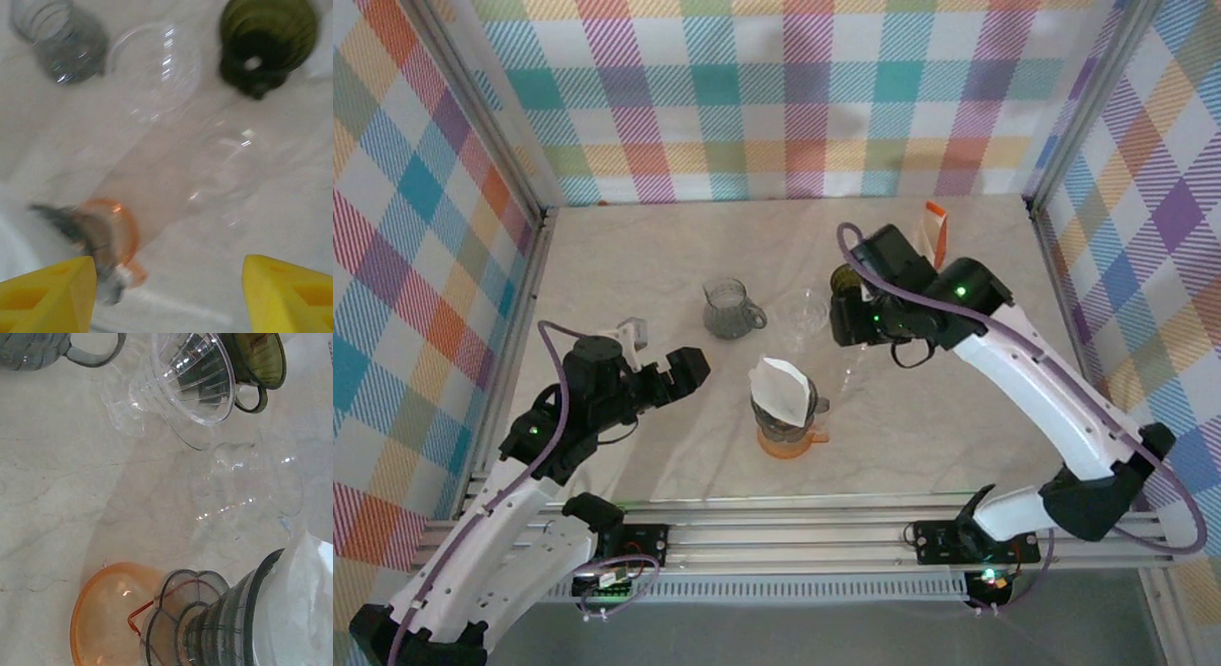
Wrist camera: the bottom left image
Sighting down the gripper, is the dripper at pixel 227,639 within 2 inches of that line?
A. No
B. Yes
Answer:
A
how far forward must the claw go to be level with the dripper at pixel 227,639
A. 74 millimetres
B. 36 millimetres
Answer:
A
